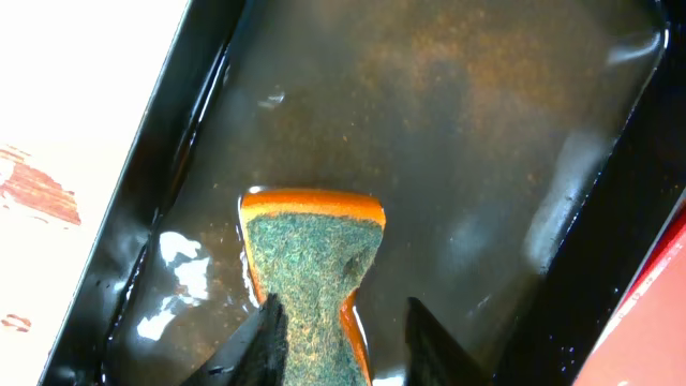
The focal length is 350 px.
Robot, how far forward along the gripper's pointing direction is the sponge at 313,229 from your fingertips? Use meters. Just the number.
0.033
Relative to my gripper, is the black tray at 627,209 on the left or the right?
right
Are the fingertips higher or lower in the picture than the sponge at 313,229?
lower
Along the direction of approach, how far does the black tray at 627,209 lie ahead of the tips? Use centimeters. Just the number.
5.9
